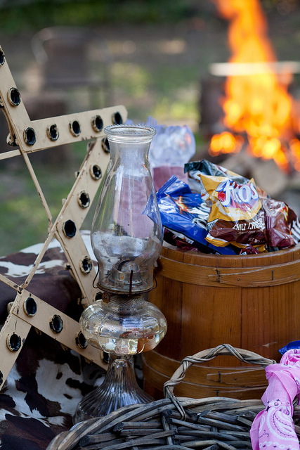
| which nearer the blurred chair in background or the kerosene oil lamp | The kerosene oil lamp. |
| camera range to the blue chip bag at column 187, row 215 | 123.9 cm. |
| straight-line distance the blue chip bag at column 187, row 215 to the blurred chair in background at column 74, row 62 | 363.1 cm. |
| the glass lamp pedestal base observed depth | 119.5 cm. |
| depth to point column 209, row 236 | 117.9 cm. |
